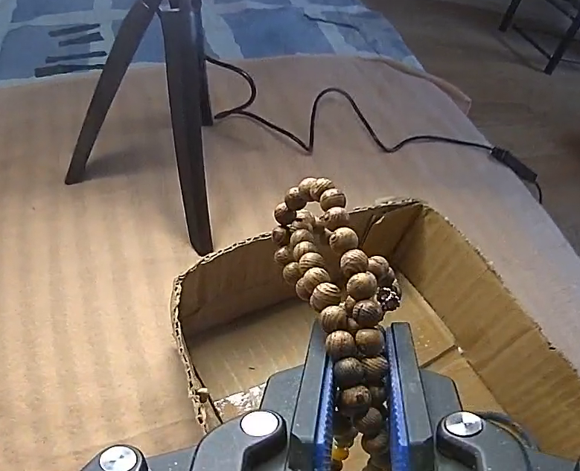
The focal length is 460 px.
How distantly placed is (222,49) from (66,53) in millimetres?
180

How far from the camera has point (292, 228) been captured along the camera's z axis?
12.1 centimetres

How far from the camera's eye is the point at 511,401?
247mm

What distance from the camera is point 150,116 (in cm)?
37.7

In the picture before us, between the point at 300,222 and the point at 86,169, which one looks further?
the point at 86,169

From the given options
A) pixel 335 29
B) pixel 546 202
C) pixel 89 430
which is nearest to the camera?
pixel 89 430

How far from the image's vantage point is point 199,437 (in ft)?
0.732

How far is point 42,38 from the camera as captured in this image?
0.451 meters

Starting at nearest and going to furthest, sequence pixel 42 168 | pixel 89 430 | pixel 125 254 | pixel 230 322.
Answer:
pixel 89 430 → pixel 230 322 → pixel 125 254 → pixel 42 168

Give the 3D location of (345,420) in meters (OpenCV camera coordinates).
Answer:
(0.012, 0.043, 0.101)

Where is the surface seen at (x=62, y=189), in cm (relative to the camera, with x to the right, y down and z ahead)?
(-17.0, -3.2, 31.0)

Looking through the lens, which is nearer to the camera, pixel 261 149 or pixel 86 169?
pixel 86 169

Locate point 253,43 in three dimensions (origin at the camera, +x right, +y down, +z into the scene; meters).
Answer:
(-0.047, -0.222, 0.502)

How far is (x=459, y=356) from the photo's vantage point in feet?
0.899

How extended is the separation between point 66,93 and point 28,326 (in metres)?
0.230

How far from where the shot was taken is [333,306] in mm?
106

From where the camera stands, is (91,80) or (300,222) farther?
(91,80)

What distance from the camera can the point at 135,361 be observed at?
24.4 cm

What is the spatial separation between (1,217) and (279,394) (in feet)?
0.939

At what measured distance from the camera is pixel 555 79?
1438 millimetres

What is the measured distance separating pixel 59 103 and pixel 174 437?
301mm

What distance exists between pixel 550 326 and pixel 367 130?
23.9cm

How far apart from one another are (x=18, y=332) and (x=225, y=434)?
22.2 centimetres
